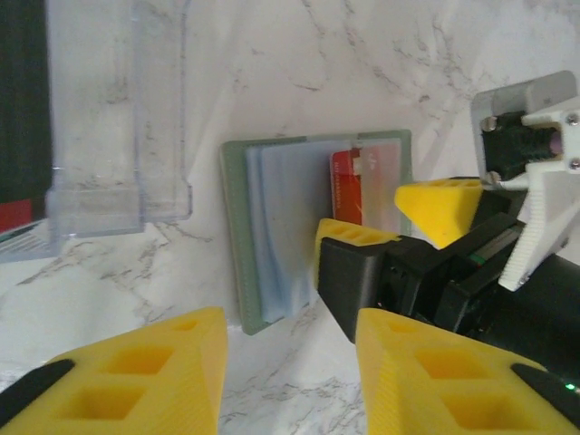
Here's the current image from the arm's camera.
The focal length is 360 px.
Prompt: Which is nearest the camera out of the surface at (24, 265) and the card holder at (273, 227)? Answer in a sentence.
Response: The closer one is the surface at (24, 265).

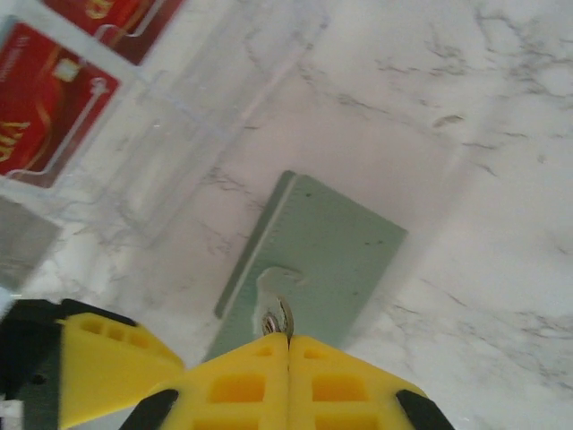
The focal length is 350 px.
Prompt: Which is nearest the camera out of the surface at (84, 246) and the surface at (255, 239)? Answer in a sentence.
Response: The closer one is the surface at (255, 239).

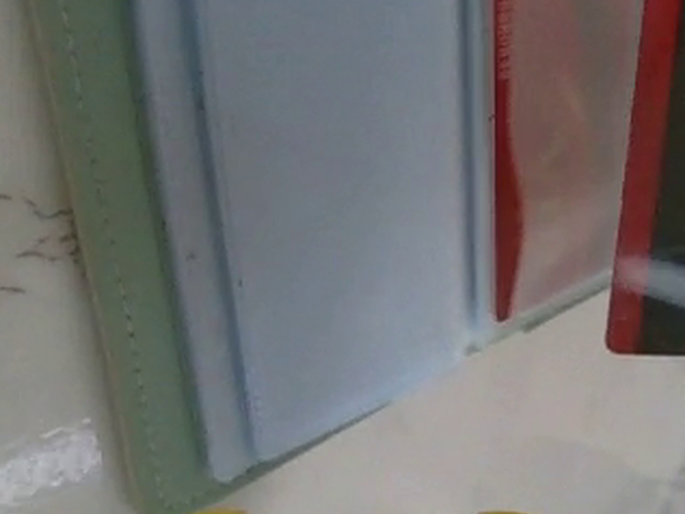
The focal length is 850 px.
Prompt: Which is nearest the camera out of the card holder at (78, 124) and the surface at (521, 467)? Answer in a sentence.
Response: The closer one is the card holder at (78, 124).

